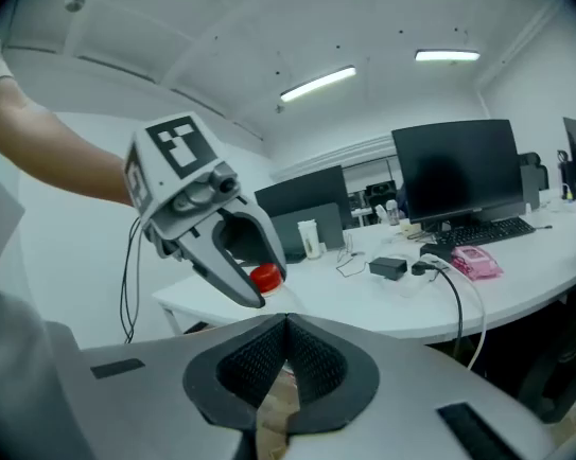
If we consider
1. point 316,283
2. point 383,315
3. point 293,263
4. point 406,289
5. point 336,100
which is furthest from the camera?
point 336,100

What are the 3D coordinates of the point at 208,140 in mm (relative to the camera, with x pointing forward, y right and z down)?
(134, -76, -86)

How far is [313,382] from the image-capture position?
0.202 ft

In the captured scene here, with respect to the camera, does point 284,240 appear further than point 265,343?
Yes

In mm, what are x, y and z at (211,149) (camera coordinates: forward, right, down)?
(136, -72, -76)

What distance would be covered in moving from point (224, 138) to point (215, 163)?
3038 millimetres

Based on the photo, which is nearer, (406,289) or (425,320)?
(425,320)

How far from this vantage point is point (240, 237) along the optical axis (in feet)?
0.645

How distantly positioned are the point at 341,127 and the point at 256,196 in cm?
302.1

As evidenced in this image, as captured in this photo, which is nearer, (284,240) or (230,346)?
(230,346)

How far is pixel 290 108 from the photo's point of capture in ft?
9.888

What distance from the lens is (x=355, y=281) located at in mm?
458

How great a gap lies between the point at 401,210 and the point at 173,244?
152.7 centimetres

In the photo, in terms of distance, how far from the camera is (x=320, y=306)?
0.378 meters

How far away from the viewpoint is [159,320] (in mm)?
1207

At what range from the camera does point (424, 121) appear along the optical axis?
7.405 feet

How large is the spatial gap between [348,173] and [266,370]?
13.289 ft

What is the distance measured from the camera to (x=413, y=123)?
2.379 metres

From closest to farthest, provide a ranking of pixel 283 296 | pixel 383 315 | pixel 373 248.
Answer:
pixel 283 296, pixel 383 315, pixel 373 248

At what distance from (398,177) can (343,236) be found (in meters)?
3.443

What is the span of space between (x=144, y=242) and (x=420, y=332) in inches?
76.18

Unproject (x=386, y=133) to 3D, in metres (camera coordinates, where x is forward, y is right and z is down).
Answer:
(2.637, 1.967, -1.964)

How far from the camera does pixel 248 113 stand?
2956mm
